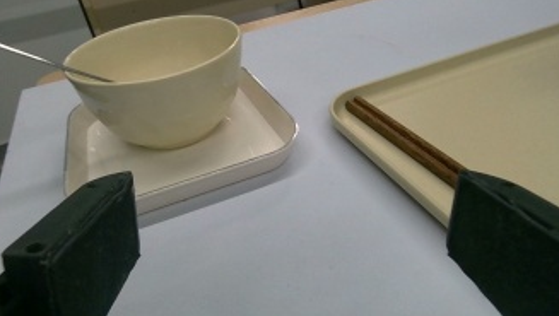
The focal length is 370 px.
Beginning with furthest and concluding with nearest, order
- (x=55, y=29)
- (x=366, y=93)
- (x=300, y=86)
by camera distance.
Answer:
(x=55, y=29) → (x=300, y=86) → (x=366, y=93)

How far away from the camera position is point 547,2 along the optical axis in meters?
0.436

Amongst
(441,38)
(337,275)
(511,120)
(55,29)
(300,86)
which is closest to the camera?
(337,275)

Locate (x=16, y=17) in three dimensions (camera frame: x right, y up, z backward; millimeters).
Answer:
(-841, 449, -1123)

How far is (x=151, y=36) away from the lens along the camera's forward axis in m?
0.292

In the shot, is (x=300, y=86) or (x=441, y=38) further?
(x=441, y=38)

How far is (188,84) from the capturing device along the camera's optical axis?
8.38 inches

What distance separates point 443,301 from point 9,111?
1522 mm

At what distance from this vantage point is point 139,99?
0.682 feet

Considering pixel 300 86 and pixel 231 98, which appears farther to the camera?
pixel 300 86

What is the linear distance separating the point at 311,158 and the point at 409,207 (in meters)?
0.069

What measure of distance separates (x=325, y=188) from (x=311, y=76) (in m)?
0.152

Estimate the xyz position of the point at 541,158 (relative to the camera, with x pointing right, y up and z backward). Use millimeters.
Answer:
(152, 0, -227)

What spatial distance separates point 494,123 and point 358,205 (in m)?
0.121

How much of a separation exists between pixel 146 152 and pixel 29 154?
0.101 meters

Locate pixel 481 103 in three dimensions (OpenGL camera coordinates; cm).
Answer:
(14.5, 3.9, -27.8)

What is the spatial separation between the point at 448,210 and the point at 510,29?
28.1cm

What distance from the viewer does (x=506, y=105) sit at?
27.4 cm

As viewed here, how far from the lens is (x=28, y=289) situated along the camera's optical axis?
0.189ft

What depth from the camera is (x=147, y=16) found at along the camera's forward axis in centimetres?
132.5

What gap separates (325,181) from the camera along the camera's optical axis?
22.7cm

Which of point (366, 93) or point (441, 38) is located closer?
point (366, 93)

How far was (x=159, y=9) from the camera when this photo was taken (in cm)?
133.3
